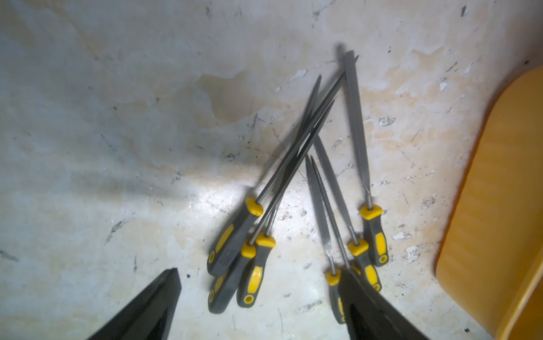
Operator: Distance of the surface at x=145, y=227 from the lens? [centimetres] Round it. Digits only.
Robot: 14
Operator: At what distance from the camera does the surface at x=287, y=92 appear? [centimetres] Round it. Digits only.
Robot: 13
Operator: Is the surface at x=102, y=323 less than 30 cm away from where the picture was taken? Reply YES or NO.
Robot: YES
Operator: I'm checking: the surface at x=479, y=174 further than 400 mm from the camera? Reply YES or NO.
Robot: NO
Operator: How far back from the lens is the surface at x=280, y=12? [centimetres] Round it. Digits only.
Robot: 11
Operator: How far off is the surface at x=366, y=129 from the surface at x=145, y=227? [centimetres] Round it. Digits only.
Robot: 18
